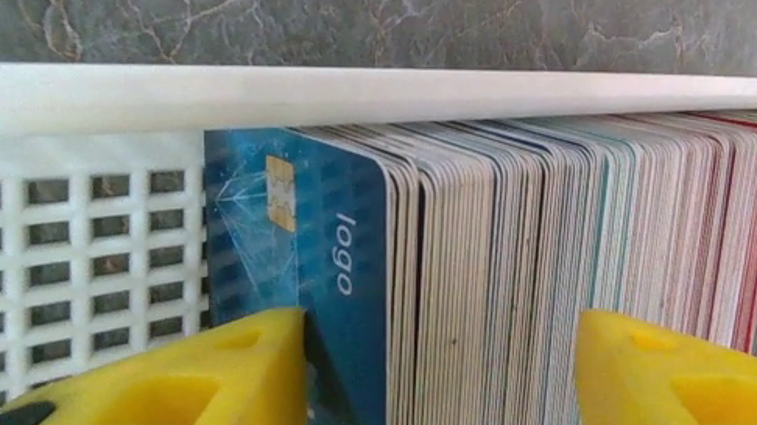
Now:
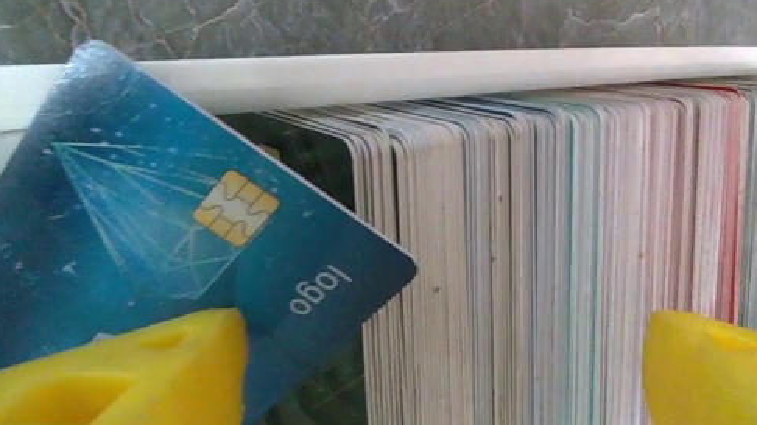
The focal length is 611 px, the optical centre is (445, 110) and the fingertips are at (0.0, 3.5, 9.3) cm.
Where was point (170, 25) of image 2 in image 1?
[160, 14]
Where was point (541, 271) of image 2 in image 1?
[561, 318]
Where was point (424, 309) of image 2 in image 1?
[439, 362]
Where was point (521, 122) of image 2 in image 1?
[556, 157]
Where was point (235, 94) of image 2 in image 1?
[247, 107]
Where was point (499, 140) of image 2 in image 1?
[532, 178]
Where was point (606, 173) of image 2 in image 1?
[637, 214]
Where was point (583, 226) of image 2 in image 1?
[608, 271]
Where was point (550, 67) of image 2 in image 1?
[579, 93]
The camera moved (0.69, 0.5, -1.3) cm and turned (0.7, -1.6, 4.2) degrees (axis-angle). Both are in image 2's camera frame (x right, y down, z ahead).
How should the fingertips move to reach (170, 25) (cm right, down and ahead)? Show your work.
Same point in image 1: (160, 14)
Lens distortion: small
Corrected for the turn = (160, 14) rotated by (-0.7, 1.6, -4.2) degrees = (175, 43)
Parallax in y = 43 − 25 = 18 px
Pixels from centre = 43 − 110 = -67 px
Depth = (focal length × move down − pixels from centre × move ahead) ÷ parallax = (611 × 0.5 − (-67) × (-1.3)) ÷ 18 = (305.5 − 87.1) ÷ 18 = 218.4 ÷ 18 = 12.1 cm
Right of the camera = (x − centre x) × depth ÷ focal length = (170 − 445) × 12.1 ÷ 611 = -5.4 cm
Down from the camera = (y − centre y) × depth ÷ focal length = (25 − 110) × 12.1 ÷ 611 = -1.7 cm
From the fingertips = (right, down, depth) − fingertips = (-5.4, -1.7, 12.1) − (0.0, 3.5, 9.3) = (-5.4, -5.2, 2.8) cm
Between the fingers? no
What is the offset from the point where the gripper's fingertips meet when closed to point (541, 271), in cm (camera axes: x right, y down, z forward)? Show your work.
Same point in image 1: (561, 318)
Lens distortion: small
Corrected for the turn = (561, 318) rotated by (-0.7, 1.6, -4.2) degrees = (595, 318)
Parallax in x = 595 − 541 = 54 px
Pixels from centre = 595 − 445 = 150 px
Depth = (focal length × move right − pixels from centre × move ahead) ÷ parallax = (611 × 0.69 − 150 × (-1.3)) ÷ 54 = (421.59 − (-195)) ÷ 54 = 616.59 ÷ 54 = 11.4 cm
Right of the camera = (x − centre x) × depth ÷ focal length = (541 − 445) × 11.4 ÷ 611 = 1.8 cm
Down from the camera = (y − centre y) × depth ÷ focal length = (271 − 110) × 11.4 ÷ 611 = 3.0 cm
From the fingertips = (right, down, depth) − fingertips = (1.8, 3.0, 11.4) − (0.0, 3.5, 9.3) = (1.8, -0.5, 2.1) cm
Between the fingers? no
